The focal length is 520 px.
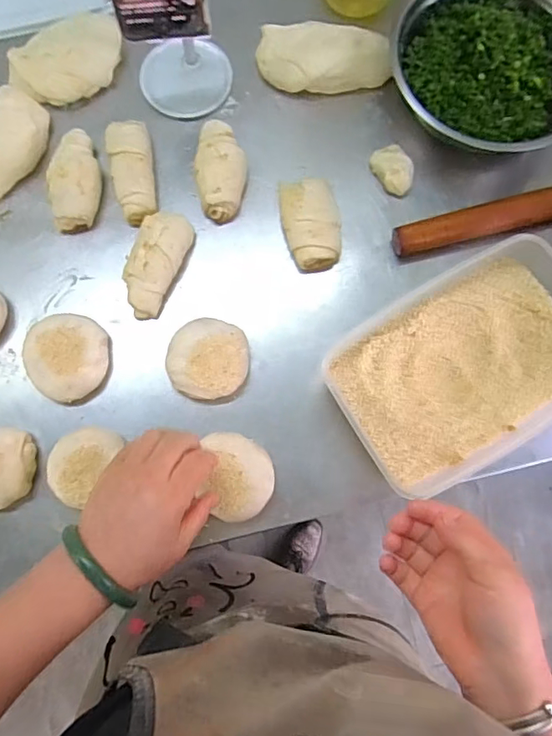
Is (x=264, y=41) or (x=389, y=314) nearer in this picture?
(x=389, y=314)

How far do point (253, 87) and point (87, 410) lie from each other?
37.8 centimetres

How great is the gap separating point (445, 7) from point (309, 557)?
3.403 feet

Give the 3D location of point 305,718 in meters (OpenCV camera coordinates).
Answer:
(0.014, 0.163, 0.240)

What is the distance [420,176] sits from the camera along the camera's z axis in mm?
534

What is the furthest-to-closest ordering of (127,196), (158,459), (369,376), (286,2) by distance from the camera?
(286,2) → (127,196) → (369,376) → (158,459)

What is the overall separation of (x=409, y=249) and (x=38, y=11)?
0.515m

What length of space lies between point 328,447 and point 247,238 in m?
0.225

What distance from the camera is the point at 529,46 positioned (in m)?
0.520

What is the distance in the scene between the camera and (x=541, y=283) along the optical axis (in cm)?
46.6

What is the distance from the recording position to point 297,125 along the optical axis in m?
0.545

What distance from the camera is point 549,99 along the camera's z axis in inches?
21.01

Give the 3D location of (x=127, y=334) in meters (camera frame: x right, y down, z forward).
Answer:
(-0.145, -0.033, 0.504)

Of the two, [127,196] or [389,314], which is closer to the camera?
[389,314]

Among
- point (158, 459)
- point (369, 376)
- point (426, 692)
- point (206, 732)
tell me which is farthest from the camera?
point (369, 376)

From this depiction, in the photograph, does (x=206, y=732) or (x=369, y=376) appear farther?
(x=369, y=376)

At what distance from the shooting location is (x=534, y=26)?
1.699ft

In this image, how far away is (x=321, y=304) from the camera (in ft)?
1.693

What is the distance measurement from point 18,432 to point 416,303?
378 millimetres

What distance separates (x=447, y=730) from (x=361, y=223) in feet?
1.402

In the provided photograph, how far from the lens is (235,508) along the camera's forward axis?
45.5cm

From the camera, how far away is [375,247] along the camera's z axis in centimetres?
52.2

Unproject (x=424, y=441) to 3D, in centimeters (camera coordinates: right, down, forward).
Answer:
(12.9, 6.3, 44.7)
